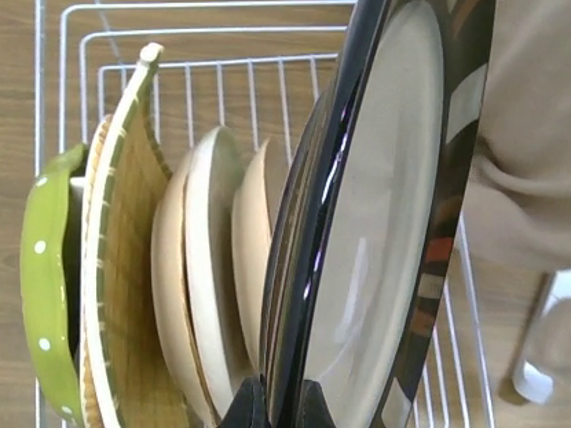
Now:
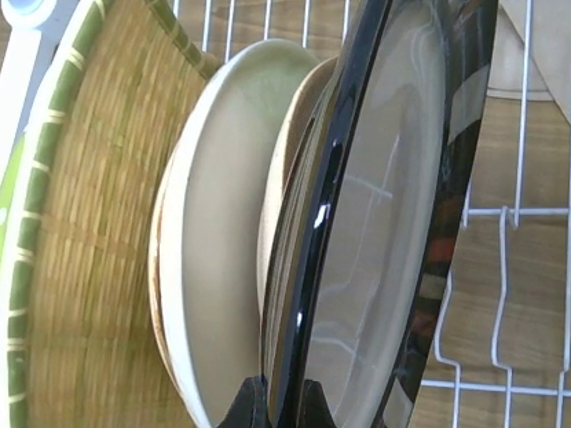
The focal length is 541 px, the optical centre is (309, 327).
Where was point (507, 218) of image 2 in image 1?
hidden
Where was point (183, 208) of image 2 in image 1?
[208, 229]
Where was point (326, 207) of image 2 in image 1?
moved
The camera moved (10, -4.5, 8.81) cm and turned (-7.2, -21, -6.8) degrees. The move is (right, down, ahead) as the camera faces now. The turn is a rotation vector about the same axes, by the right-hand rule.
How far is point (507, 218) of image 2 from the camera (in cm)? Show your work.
In image 1: hidden, so can't triangulate
Depth: about 35.6 cm
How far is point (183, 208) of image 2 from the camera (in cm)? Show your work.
In image 1: (208, 229)
Lens distortion: small
With the camera's turn undone = (208, 229) rotated by (7.2, 21, 6.8) degrees = (425, 156)
Parallax in x = 425 - 183 = 242 px
Pixels from centre = 425 - 309 = 116 px
Depth = (focal length * move right - pixels from centre * move ahead) / parallax = (541 * 10 - 116 * 8.81) / 242 = (5410 - 1021.96) / 242 = 4388.04 / 242 = 18.1 cm
